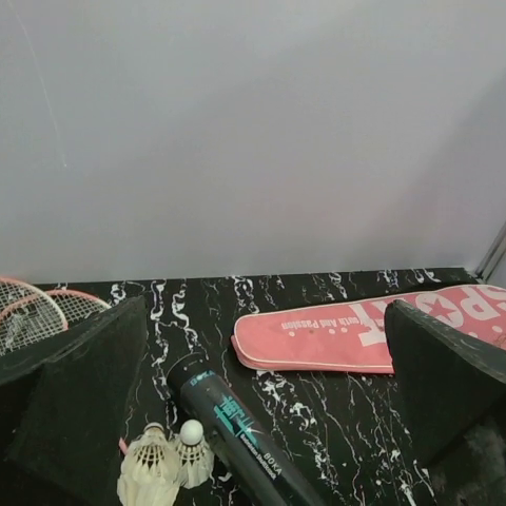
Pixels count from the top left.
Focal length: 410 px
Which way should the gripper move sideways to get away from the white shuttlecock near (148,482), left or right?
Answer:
right
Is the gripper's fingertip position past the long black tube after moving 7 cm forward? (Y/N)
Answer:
Y
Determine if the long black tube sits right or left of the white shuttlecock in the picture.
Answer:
right
